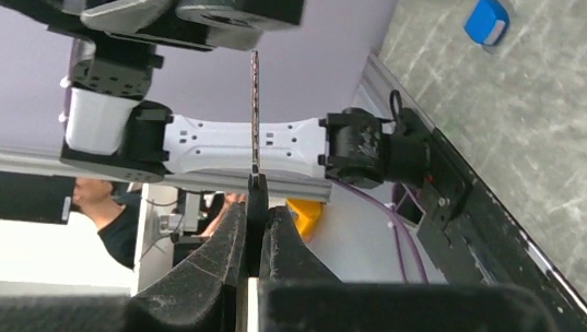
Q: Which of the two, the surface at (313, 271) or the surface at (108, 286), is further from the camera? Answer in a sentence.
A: The surface at (108, 286) is further away.
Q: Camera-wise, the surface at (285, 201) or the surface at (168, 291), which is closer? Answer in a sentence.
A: The surface at (168, 291) is closer to the camera.
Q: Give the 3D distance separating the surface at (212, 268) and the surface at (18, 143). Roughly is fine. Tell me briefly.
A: Looks like 88 cm.
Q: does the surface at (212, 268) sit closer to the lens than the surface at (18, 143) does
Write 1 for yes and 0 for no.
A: 1
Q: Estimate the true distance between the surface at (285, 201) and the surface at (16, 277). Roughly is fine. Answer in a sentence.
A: It comes to 289 cm.
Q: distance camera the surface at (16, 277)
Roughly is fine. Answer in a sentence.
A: It's roughly 311 cm from the lens.
